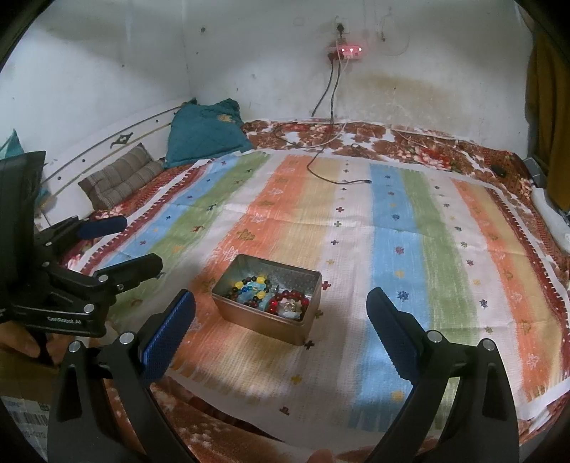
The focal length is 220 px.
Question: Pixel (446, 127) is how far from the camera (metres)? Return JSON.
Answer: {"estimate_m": 0.800}

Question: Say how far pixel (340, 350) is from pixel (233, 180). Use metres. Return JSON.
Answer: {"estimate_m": 0.605}

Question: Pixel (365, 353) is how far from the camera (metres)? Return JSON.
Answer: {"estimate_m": 0.260}

